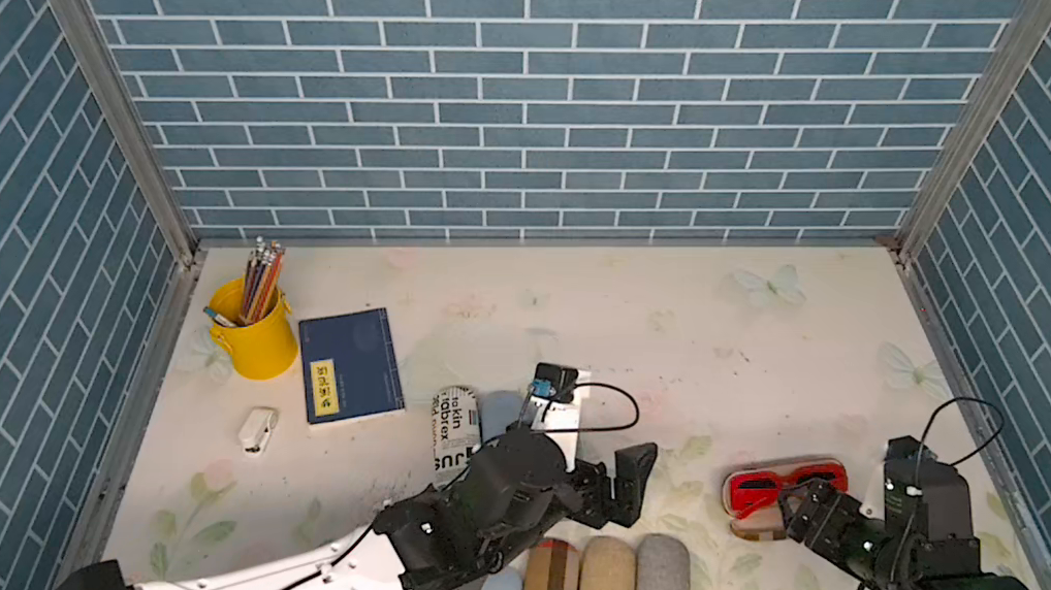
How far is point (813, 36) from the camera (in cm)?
99.1
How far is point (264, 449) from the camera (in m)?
0.99
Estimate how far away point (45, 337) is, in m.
0.90
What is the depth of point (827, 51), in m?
1.00
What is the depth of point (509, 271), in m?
1.21
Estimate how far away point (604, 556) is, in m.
0.87
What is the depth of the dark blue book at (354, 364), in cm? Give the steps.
Endpoints: (305, 370), (402, 359)
Physical size ~ 13.3 cm
Size in pixels = sqrt((402 - 305)**2 + (370 - 359)**2) = 98 px
Focal length ~ 760 px
Distance = focal length * physical size / size in pixels = 760 * 13.3 / 98 = 103.1 cm
